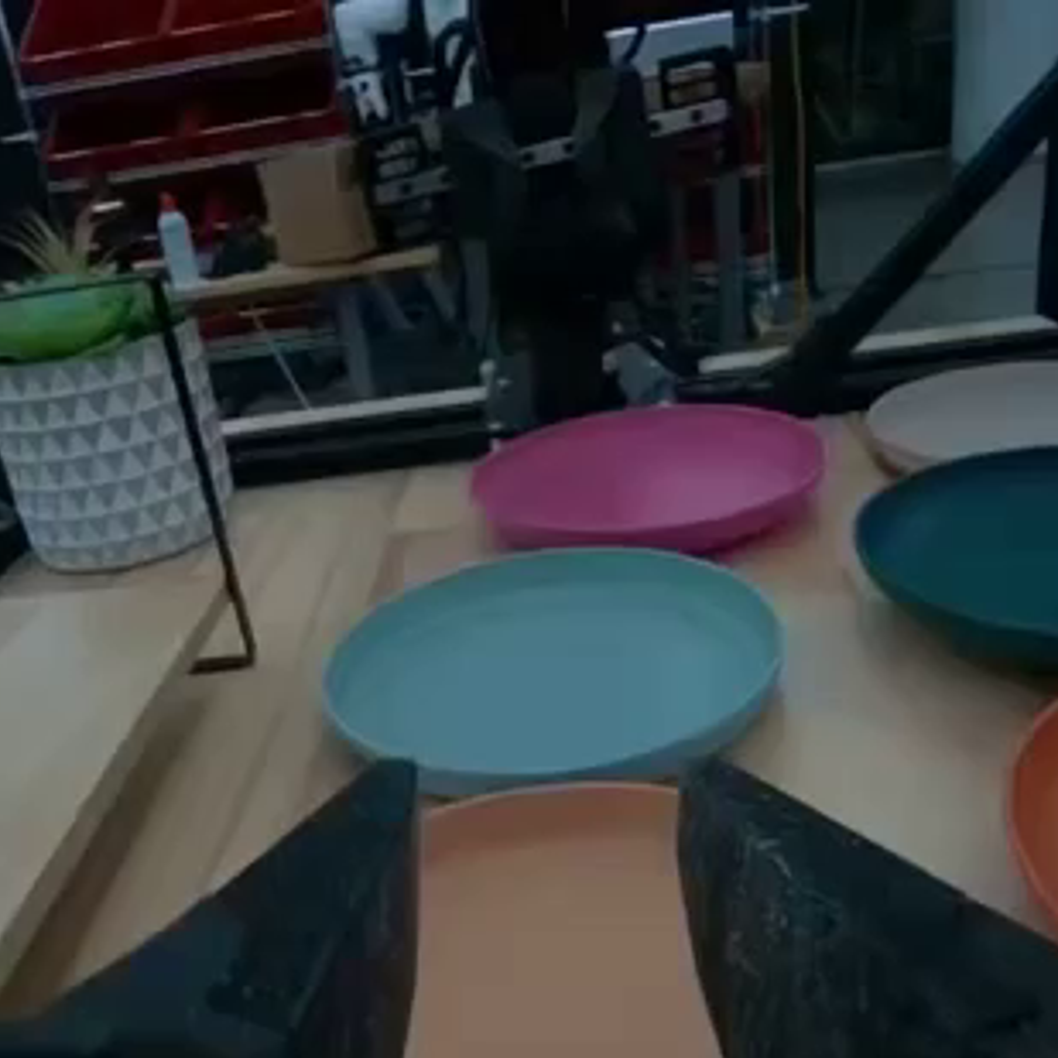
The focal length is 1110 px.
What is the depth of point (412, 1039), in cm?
29.4
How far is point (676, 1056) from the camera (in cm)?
27.6
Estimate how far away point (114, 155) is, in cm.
339.7
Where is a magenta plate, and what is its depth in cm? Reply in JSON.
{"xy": [652, 477], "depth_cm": 61.6}
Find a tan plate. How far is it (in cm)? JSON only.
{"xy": [994, 409], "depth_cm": 61.6}
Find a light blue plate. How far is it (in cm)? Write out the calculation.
Pixel: (570, 665)
Endpoints: (328, 690), (778, 648)
Apparent size = √((778 - 328)² + (690 - 648)²) = 452 px
Actual size ≈ 17.6 cm
Distance from the camera = focal length × actual size / apparent size = 1110 × 17.6 / 452 = 43.2 cm
